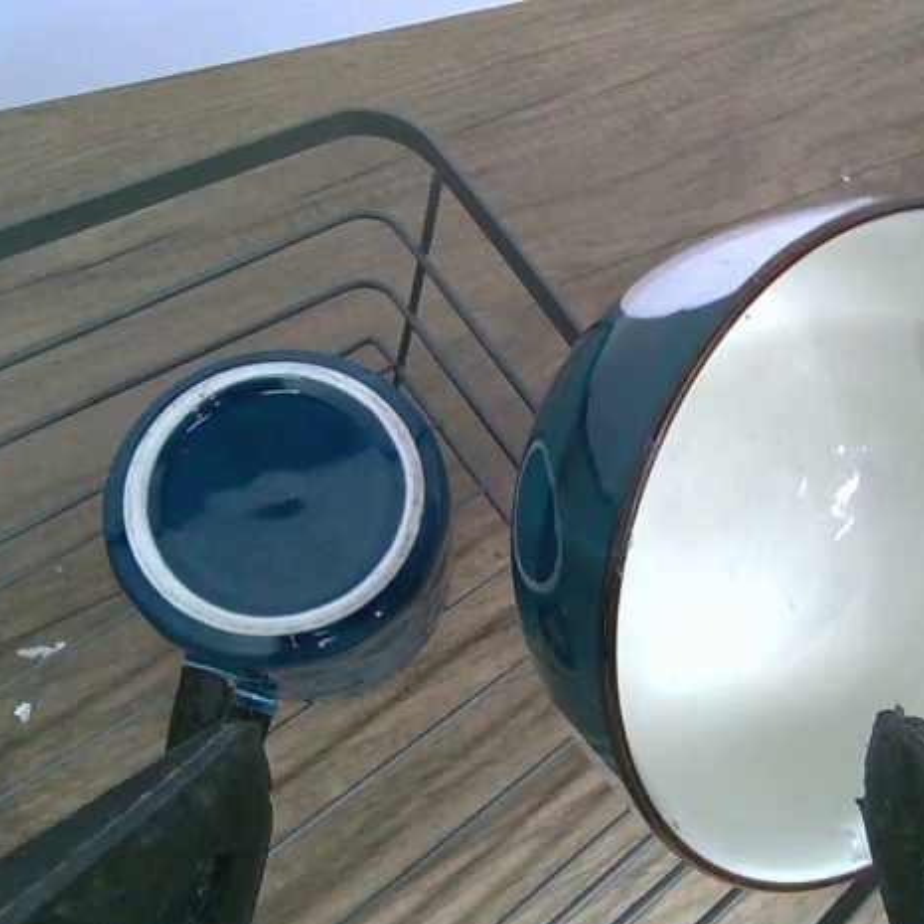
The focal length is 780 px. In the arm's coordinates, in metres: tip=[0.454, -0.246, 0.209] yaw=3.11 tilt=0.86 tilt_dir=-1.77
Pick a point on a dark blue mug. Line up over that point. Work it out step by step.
Dark blue mug: at (279, 507)
Where the gripper would land: (460, 804)
Offset right in the image: about -0.054 m
Offset up in the image: about 0.065 m
Image right, in the arm's axes = (cos(yaw), sin(yaw)) = (cos(3.11), sin(3.11)) = (-1.000, 0.032)
Image up, in the arm's axes = (-sin(yaw), cos(yaw)) = (-0.032, -1.000)
Move = offset right * image right + offset up * image up = -0.054 * (-1.000, 0.032) + 0.065 * (-0.032, -1.000) = (0.052, -0.067) m
New position = tip + move = (0.454, -0.246) + (0.052, -0.067) = (0.506, -0.313) m
Length of the move = sqrt(0.052^2 + (-0.067)^2) = 0.085 m
Already lined up (within 0.02 m)? 0.085 >= 0.02, so no
